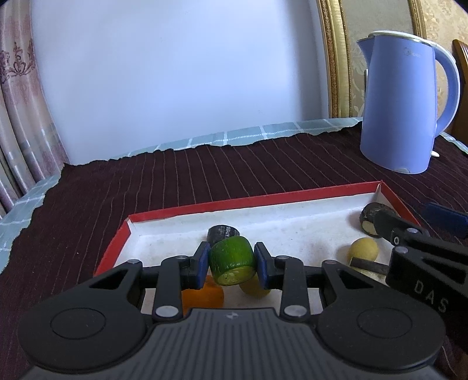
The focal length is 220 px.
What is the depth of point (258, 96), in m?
0.71
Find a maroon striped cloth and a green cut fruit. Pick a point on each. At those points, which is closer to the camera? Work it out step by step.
Maroon striped cloth: pixel (62, 245), depth ≈ 27.0 cm
Green cut fruit: pixel (233, 263), depth ≈ 12.4 cm
Depths: 12.4 < 27.0
Answer: green cut fruit
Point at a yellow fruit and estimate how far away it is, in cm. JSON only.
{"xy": [364, 247], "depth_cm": 16.6}
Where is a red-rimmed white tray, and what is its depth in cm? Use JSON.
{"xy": [314, 226], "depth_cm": 23.1}
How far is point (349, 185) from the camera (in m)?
0.23
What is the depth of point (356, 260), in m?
0.15
